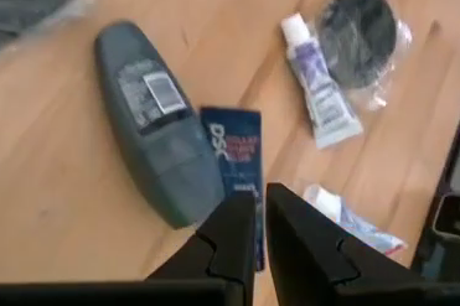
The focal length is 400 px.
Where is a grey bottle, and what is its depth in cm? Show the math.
Position in the image: (155, 123)
Edges: (116, 144), (192, 106)
Apparent size = √((192 - 116)² + (144 - 106)²) = 85 px
Physical size ≈ 4.4 cm
Distance from the camera = focal length × physical size / apparent size = 400 × 4.4 / 85 = 20.7 cm
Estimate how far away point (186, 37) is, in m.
0.254
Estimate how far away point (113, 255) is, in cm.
22.2
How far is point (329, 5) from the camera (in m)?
0.322
